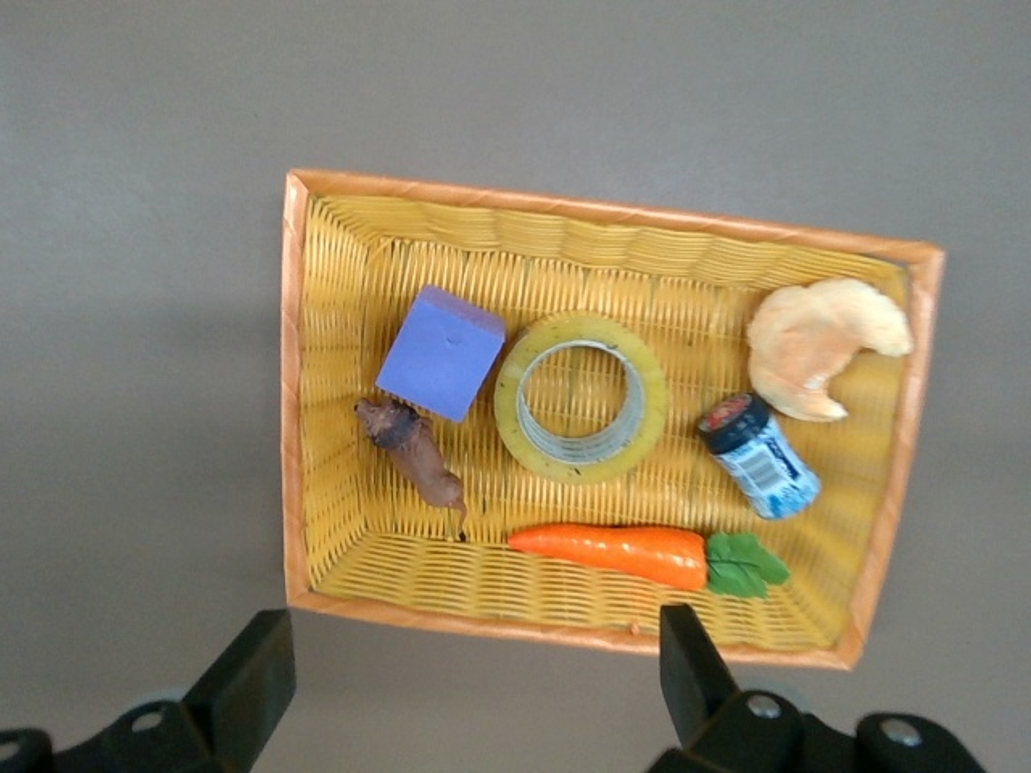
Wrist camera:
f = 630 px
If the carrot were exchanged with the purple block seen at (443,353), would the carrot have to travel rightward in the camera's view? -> No.
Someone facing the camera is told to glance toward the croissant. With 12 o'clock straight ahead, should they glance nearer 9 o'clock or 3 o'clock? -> 9 o'clock.
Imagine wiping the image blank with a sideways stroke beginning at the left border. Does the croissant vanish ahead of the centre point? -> No.
